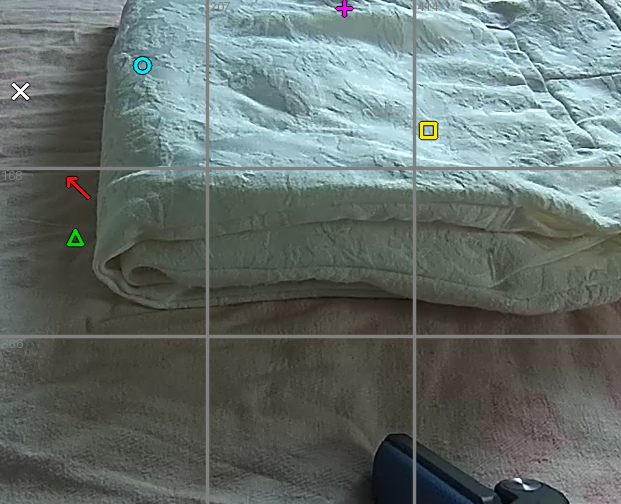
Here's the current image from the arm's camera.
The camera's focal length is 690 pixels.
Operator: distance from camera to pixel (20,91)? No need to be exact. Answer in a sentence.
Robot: Pixel (20,91) appears at a camera distance of 27 centimetres.
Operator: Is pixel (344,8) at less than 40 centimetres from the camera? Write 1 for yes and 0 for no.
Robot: 1
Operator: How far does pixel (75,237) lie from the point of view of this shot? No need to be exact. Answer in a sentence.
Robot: The estimated depth of pixel (75,237) from the camera is 19 centimetres.
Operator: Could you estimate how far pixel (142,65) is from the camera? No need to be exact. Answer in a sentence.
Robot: Pixel (142,65) lies at roughly 21 centimetres from the camera.
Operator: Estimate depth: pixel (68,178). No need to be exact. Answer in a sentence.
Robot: The distance from the camera to pixel (68,178) comes out to 21 centimetres.
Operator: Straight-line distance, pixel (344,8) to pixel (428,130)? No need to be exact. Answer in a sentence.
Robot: The 3D distance between pixel (344,8) and pixel (428,130) comes to 8 centimetres.
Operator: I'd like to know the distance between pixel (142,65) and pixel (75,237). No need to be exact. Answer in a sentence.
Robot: A string stretched from pixel (142,65) to pixel (75,237) would measure 6 centimetres.
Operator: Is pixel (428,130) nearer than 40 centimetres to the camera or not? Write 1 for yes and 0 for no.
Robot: 1
